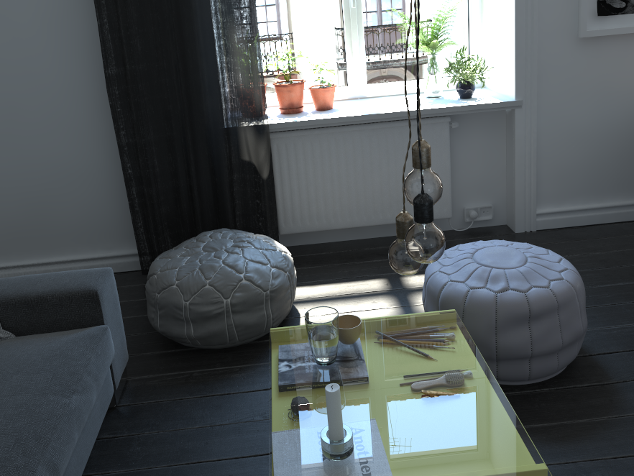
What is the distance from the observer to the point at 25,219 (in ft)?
11.3

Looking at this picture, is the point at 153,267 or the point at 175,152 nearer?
the point at 153,267

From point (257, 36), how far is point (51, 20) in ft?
3.46

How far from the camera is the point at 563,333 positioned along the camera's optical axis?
7.55 feet

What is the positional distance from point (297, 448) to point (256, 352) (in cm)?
900

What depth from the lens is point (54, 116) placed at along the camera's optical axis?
326cm

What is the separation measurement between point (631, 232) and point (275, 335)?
347 inches

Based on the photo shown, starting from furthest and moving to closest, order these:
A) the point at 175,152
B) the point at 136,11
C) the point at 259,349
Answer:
the point at 175,152 > the point at 136,11 > the point at 259,349

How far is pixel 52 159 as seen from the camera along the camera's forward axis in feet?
11.0

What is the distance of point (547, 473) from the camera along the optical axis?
9153mm

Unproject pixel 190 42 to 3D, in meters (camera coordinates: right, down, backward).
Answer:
(-0.63, -0.97, -3.04)

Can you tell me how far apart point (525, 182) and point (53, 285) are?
251 cm

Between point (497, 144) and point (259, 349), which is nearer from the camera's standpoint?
point (259, 349)

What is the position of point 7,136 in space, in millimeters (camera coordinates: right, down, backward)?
(-1636, -533, -3279)

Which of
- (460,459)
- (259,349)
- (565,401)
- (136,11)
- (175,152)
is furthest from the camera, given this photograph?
(460,459)

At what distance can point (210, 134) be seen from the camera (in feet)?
10.5

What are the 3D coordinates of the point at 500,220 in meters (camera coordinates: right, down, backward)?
(1.08, -0.11, -3.78)

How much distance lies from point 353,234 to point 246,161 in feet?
2.70

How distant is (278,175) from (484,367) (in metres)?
7.29

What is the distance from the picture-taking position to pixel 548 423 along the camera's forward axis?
2194 millimetres

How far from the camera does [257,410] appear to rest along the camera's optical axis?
2364 millimetres

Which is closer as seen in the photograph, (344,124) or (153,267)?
(153,267)

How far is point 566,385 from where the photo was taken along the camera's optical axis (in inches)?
93.1
